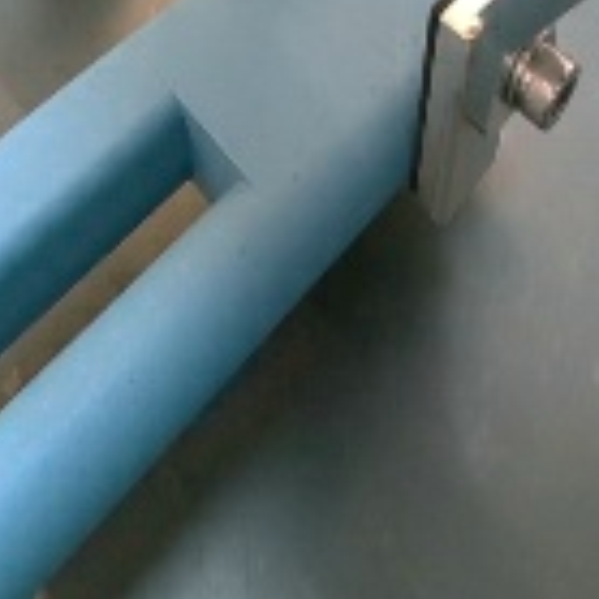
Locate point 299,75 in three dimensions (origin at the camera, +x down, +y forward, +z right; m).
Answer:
(-0.034, 0.132, 0.000)

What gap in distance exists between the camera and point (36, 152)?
0.126m

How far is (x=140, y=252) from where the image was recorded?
16.0cm

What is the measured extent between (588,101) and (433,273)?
0.062 metres

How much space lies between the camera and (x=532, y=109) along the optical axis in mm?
115

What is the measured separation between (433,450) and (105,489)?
2.57 inches

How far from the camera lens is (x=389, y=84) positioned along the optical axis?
130 mm

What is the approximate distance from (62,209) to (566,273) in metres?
0.111

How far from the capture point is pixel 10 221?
0.120 m

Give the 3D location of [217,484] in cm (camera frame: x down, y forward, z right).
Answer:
(2.7, 13.8, -1.6)

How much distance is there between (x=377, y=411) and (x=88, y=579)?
61 mm

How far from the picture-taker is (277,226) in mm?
120

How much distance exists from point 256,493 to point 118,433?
3.7cm

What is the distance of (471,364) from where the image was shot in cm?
14.7

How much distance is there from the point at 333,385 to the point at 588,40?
0.109m

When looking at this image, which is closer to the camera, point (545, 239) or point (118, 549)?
point (118, 549)

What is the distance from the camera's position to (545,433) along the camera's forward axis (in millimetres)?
141

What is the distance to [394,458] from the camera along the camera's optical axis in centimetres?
14.0

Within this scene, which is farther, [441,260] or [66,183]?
[441,260]

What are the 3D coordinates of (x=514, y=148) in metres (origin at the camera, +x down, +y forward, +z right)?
(-0.029, 0.171, 0.056)

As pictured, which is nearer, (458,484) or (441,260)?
(458,484)
